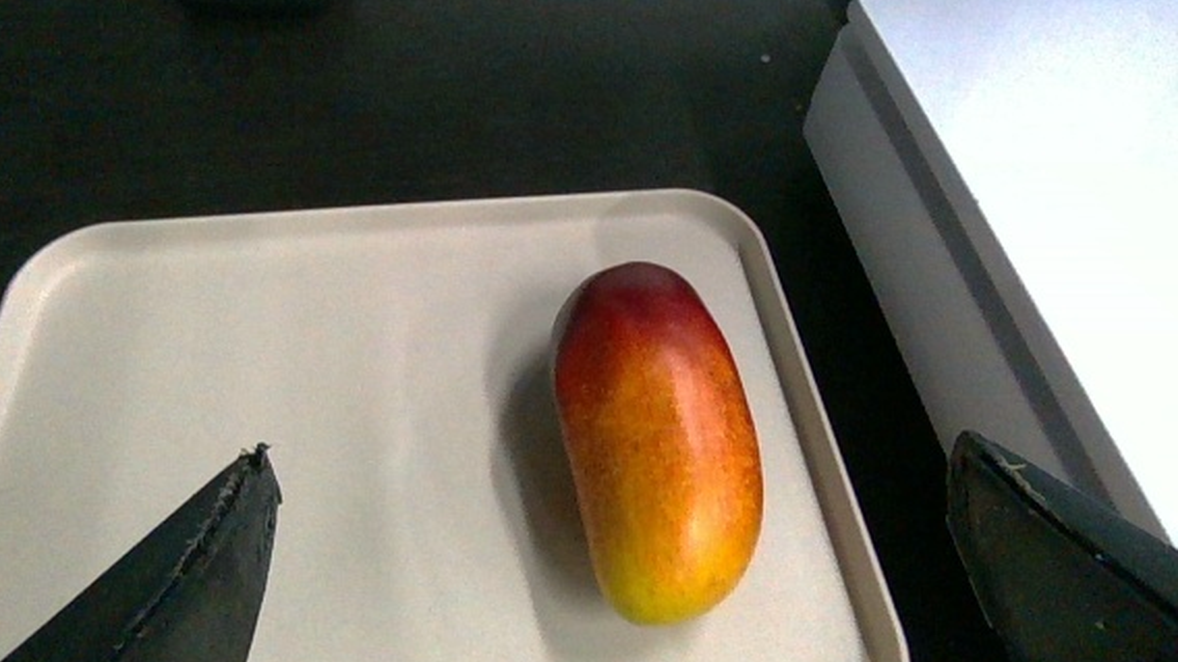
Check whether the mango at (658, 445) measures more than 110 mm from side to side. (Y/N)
N
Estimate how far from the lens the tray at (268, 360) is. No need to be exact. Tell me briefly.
322 mm or so.
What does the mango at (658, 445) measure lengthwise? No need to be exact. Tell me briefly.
About 110 mm.
